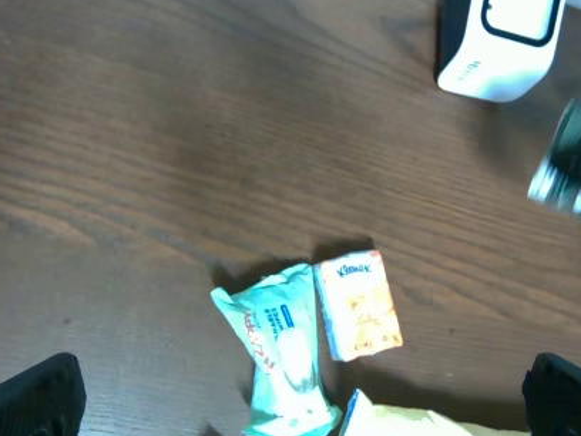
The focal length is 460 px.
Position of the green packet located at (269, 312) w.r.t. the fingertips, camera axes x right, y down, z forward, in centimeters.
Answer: (-2.0, 3.0, 22.0)
